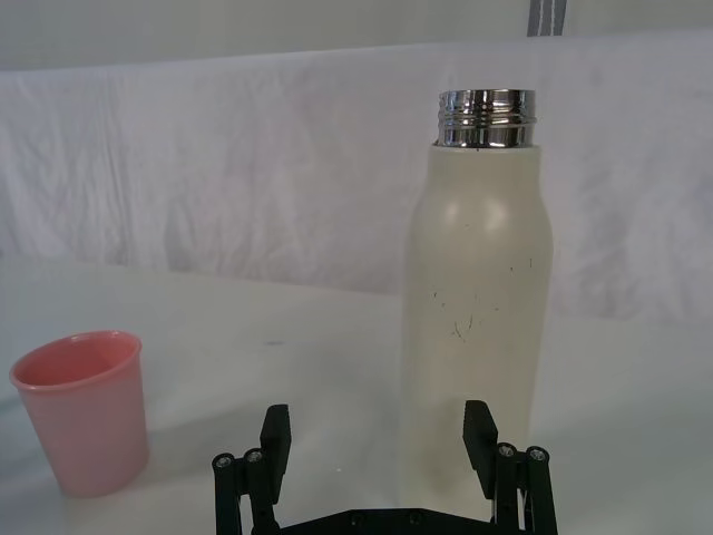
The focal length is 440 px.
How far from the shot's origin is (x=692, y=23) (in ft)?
2.03

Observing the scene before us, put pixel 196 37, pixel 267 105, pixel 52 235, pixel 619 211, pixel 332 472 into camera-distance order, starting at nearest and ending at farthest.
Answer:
pixel 332 472
pixel 619 211
pixel 267 105
pixel 52 235
pixel 196 37

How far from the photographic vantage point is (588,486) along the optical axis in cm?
26.7

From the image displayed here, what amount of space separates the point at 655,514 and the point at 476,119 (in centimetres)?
24.3

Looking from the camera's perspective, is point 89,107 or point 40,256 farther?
point 40,256

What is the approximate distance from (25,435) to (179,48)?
826 millimetres

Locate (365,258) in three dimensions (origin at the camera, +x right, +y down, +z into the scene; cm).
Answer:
(0.9, -2.4, 63.6)

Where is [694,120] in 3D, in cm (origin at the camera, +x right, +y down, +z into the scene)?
(36.5, -16.8, 47.5)

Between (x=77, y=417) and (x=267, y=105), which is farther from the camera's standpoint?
(x=267, y=105)

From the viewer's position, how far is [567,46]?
48.9cm

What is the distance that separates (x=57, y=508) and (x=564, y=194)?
56.3 cm

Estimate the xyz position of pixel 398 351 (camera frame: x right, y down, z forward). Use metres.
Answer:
(0.038, 0.076, 0.432)

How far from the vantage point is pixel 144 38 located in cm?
91.1

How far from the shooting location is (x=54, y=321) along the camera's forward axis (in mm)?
516

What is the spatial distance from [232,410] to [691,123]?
55.4cm

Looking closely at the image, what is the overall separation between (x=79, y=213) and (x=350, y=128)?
1.747 feet

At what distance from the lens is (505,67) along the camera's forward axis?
511mm

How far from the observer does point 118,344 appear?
288 millimetres

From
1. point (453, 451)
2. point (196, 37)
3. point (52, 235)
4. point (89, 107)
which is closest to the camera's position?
point (453, 451)

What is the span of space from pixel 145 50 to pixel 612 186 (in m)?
0.93

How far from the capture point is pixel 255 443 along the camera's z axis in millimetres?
306

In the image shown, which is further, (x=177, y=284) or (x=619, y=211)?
(x=177, y=284)

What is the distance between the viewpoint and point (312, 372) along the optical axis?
15.66 inches
